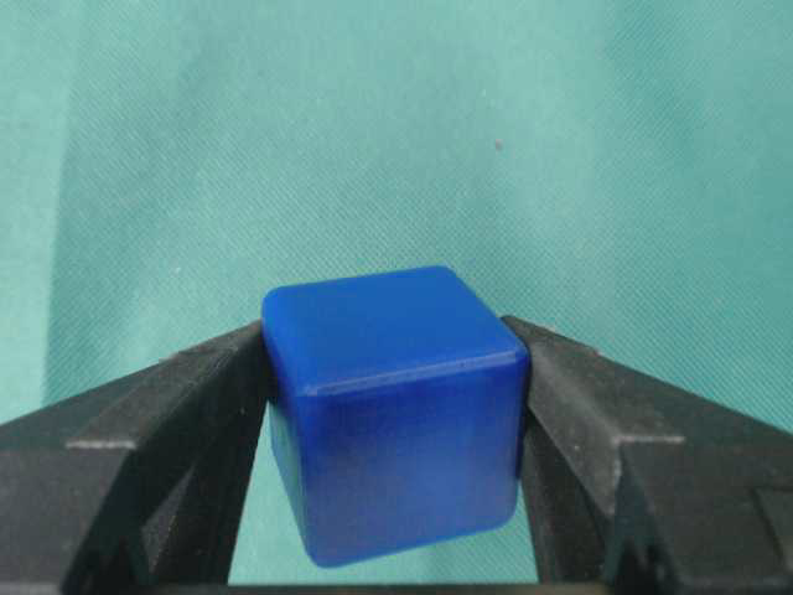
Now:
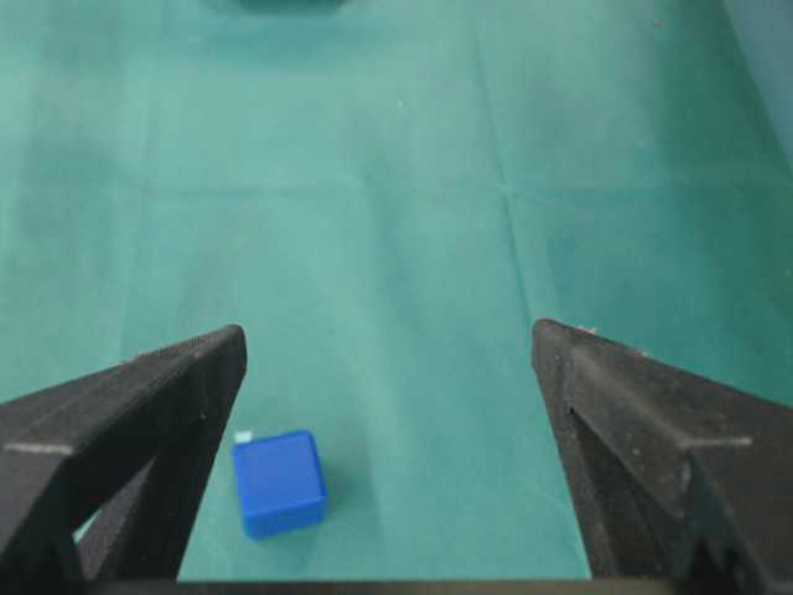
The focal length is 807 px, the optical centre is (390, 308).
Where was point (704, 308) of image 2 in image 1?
out of view
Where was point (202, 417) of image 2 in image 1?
on the gripper
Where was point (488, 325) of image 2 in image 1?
out of view
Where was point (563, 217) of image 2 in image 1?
out of view
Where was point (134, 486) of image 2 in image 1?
on the gripper
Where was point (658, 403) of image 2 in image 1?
on the gripper
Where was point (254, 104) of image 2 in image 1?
out of view
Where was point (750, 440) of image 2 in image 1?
on the gripper
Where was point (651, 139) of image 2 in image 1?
out of view
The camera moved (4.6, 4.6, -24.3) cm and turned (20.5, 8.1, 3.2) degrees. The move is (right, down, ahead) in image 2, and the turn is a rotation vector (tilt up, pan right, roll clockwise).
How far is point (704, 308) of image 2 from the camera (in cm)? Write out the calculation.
Same point in image 1: out of view, so can't triangulate
Estimated depth ≈ 50.5 cm
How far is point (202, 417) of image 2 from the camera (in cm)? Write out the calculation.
Same point in image 1: it moves with the camera, so can't triangulate
Estimated depth ≈ 13.3 cm
